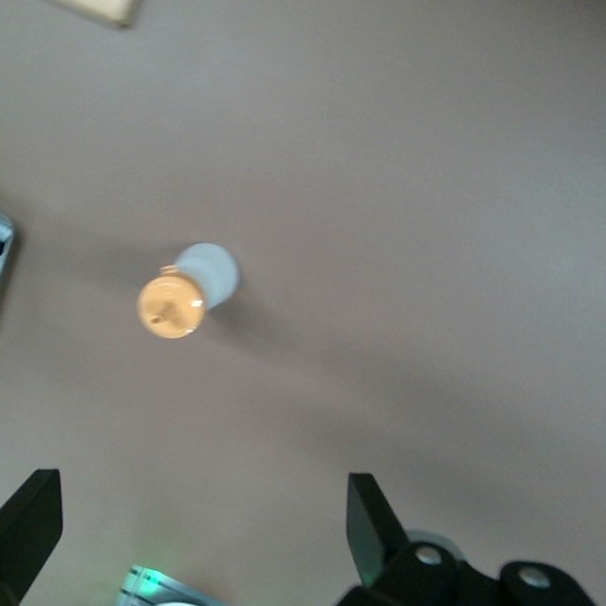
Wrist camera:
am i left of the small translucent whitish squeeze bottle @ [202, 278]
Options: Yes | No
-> No
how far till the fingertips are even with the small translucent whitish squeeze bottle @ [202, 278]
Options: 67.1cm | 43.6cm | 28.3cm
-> 28.3cm
